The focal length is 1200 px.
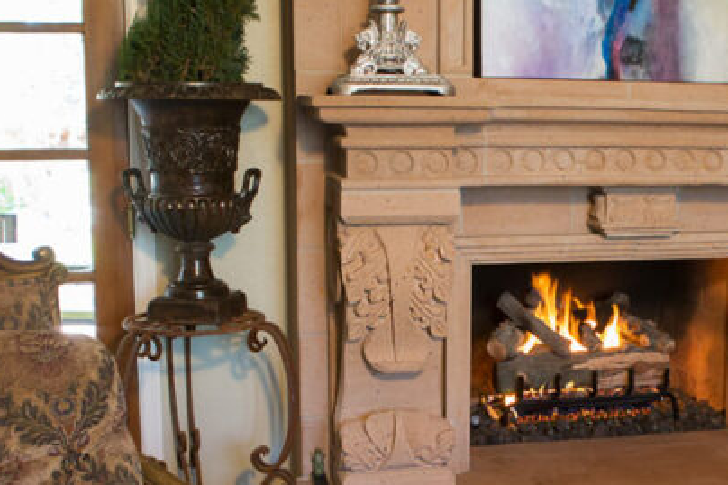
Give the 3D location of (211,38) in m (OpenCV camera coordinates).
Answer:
(-0.34, -0.47, 2.94)

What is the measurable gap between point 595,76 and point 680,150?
0.31m

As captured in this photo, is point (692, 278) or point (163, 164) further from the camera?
point (692, 278)

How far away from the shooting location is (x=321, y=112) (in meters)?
2.89

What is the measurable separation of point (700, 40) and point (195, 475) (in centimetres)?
181

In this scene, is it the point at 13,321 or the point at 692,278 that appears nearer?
the point at 13,321

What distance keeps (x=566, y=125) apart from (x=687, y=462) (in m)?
1.01

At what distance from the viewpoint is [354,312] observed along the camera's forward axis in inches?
118

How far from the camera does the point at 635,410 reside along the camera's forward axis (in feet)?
11.7

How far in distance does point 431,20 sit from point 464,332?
801mm

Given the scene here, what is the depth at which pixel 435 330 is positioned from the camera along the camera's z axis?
3.03 meters

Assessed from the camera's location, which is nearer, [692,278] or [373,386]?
[373,386]

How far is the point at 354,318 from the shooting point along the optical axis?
9.82 ft

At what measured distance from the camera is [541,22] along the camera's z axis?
320 cm

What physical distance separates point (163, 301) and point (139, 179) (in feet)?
1.11

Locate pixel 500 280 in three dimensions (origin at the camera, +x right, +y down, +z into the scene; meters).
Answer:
(0.42, 0.11, 3.66)

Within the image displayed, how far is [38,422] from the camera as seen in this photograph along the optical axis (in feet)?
7.90

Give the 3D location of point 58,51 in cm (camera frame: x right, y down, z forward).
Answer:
(-77, -48, 331)

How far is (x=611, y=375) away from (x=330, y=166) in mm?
1112

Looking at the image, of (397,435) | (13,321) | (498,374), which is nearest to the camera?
(13,321)

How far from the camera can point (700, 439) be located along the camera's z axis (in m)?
3.47

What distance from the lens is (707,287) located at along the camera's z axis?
3.70 metres

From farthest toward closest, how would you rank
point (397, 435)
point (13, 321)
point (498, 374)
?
1. point (498, 374)
2. point (397, 435)
3. point (13, 321)
